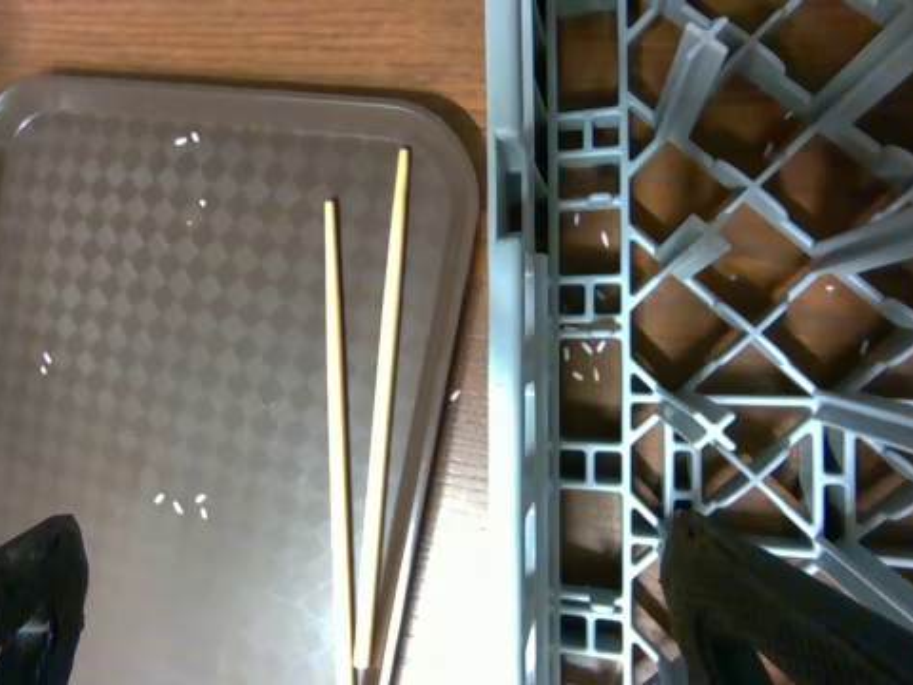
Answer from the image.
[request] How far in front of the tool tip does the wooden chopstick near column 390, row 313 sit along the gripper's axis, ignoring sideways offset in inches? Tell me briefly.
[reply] 8 inches or so.
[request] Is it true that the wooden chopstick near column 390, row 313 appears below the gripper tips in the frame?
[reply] No.
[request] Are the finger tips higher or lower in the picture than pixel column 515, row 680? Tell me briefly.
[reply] In the picture, the finger tips appear higher than pixel column 515, row 680.
